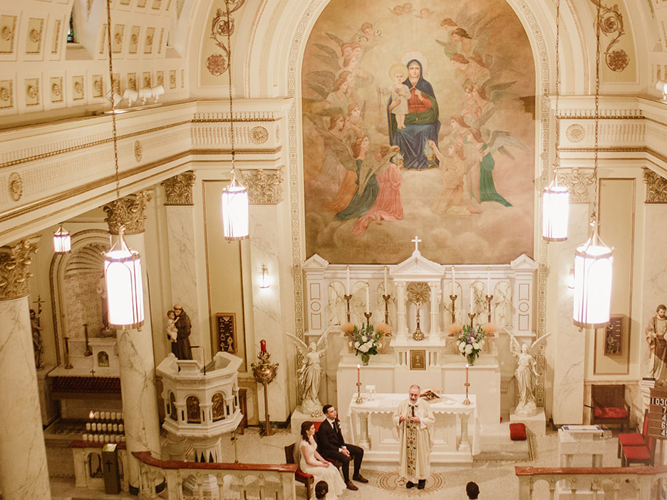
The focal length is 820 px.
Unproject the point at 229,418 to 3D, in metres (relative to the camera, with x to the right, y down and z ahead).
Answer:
(-2.03, 3.32, 16.48)

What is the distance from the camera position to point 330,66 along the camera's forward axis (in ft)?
60.8

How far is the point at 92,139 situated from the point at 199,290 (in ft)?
19.3

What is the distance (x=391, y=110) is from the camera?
18596 millimetres

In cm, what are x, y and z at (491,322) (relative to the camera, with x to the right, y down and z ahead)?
(369, 169, 1888)

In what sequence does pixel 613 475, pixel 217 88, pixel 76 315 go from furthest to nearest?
pixel 76 315, pixel 217 88, pixel 613 475

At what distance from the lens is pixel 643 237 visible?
1643 cm

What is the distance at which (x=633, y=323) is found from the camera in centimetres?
1697

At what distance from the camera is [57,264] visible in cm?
2000

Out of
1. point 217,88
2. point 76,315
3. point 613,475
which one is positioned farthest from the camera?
point 76,315

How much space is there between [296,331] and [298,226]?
243cm

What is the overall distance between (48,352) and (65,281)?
5.72ft

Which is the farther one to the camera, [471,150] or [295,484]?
[471,150]

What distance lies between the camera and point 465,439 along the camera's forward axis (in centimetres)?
1674

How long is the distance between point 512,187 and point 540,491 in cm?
687

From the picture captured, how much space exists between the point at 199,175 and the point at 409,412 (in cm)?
671

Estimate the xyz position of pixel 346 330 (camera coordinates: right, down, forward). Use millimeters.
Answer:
(316, 1835, 18661)

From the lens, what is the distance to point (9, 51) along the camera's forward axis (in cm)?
1076

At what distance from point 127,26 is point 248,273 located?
20.2 feet

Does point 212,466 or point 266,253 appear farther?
point 266,253

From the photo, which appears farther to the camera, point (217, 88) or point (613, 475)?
point (217, 88)

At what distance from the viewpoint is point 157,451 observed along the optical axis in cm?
1636

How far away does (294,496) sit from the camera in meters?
14.4
